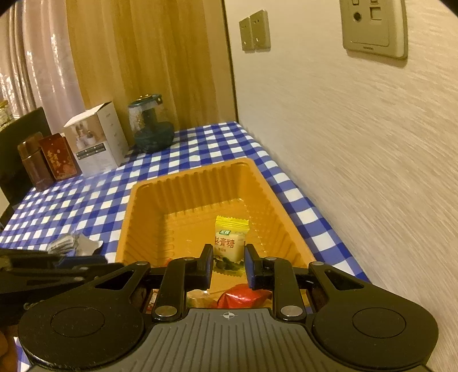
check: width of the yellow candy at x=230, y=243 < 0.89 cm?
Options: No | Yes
No
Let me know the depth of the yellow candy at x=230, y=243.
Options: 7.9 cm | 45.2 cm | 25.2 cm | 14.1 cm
14.1 cm
